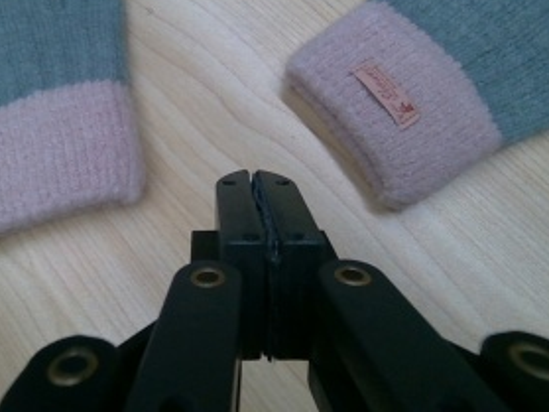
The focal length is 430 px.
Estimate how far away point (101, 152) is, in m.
0.176
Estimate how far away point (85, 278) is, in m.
0.173
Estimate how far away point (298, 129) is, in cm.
18.6
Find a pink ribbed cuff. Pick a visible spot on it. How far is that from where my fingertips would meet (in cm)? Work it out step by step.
Where the fingertips would meet: pixel (249, 200), depth ≈ 11.2 cm
Pink ribbed cuff: pixel (40, 160), depth ≈ 17.7 cm
Forward = object depth - fingertip depth = 17.7 - 11.2 = 6.5 cm
Right of the fingertips ≈ -8.1 cm
Down from the fingertips ≈ -1.2 cm
Total distance = √(forward² + right² + down²) = √(6.5² + (-8.1)² + (-1.2)²) = 10.5 cm
